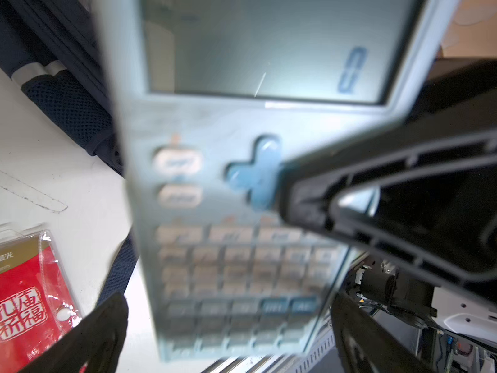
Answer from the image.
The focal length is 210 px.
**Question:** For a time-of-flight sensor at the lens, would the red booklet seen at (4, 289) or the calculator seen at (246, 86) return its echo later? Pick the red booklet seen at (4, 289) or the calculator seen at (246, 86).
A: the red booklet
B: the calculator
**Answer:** A

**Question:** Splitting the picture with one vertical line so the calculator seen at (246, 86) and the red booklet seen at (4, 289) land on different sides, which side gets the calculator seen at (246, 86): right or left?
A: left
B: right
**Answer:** B

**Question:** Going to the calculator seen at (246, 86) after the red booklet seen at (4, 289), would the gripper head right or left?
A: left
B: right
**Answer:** B

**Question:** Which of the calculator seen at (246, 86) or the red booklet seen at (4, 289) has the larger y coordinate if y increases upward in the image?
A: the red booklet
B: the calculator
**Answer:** B

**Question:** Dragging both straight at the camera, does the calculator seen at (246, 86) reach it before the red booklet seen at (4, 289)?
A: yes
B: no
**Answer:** A

